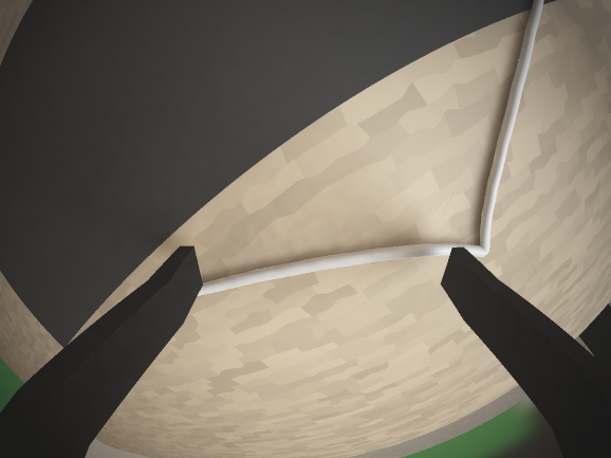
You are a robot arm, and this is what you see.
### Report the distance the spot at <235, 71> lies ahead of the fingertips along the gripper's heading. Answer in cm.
1.7 centimeters

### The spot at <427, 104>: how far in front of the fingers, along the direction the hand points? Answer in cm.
1.8 centimeters

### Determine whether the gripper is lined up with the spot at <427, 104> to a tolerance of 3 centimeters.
No

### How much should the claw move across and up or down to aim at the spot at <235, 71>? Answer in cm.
Left 3.7 centimeters and up 7.8 centimeters

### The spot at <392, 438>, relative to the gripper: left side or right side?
Right

